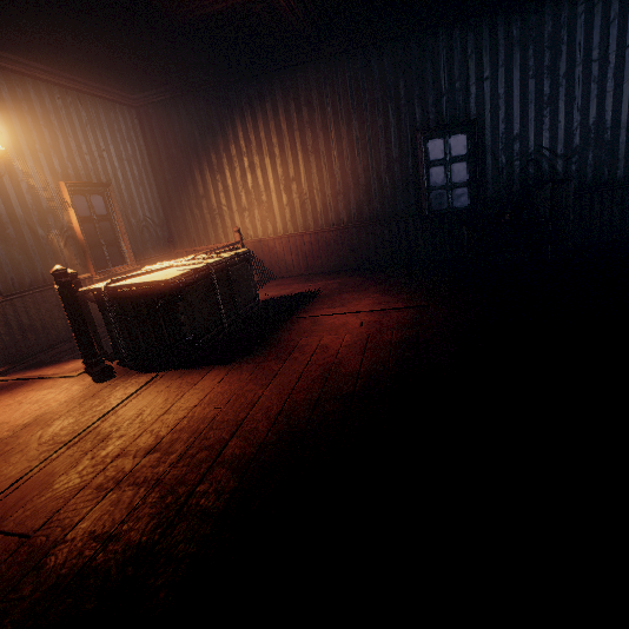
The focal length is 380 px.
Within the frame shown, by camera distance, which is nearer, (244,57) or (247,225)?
(244,57)

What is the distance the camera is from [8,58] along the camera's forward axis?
525cm

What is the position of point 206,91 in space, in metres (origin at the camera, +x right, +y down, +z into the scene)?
(-2.07, -4.27, 7.33)

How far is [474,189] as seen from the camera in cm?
676

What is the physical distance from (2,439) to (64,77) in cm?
589

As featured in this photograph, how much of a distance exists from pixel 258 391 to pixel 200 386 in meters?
0.61

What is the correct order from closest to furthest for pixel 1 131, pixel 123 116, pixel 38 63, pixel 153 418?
pixel 153 418 < pixel 1 131 < pixel 38 63 < pixel 123 116

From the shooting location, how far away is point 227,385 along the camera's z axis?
3.24 m

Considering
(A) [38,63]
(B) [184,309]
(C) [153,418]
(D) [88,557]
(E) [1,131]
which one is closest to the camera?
(D) [88,557]

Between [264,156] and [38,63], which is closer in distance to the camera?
[38,63]

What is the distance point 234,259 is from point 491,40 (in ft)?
17.8

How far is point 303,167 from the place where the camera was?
289 inches

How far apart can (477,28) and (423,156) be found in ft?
6.48

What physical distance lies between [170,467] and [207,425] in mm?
429

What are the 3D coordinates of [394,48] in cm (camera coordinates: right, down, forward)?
(134, -447, 643)

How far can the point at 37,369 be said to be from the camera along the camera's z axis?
4840mm

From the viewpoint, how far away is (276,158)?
24.3 feet

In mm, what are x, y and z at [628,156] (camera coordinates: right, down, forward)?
(5103, -2569, 6135)

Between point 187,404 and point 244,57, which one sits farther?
point 244,57

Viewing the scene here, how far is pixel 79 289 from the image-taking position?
14.7 feet

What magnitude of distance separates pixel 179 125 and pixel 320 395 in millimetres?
7087

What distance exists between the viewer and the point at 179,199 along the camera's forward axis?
813cm

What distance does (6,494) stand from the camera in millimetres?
2269
